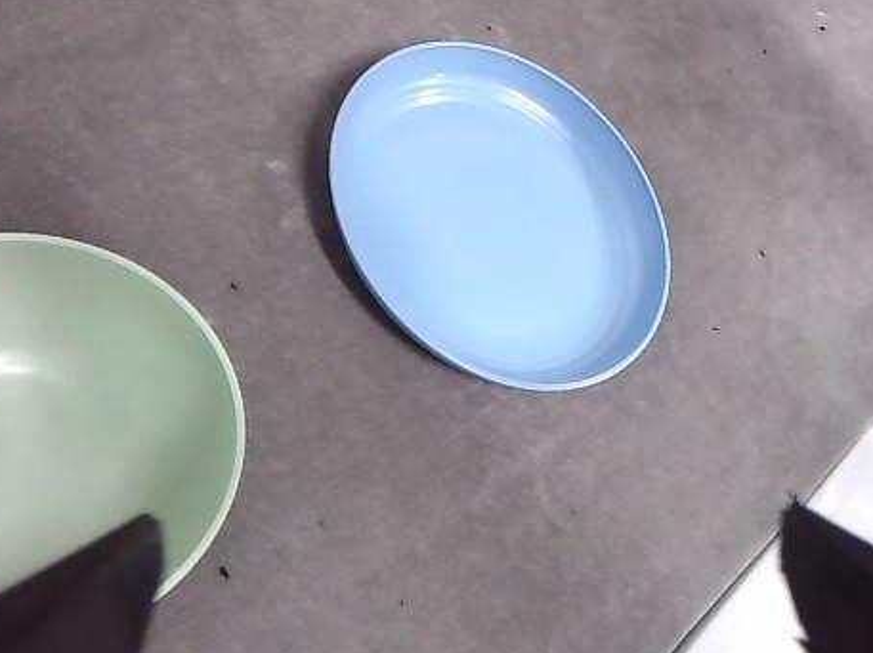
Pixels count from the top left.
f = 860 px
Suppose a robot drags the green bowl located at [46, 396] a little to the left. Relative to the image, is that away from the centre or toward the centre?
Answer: away from the centre
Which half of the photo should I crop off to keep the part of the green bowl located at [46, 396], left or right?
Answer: right
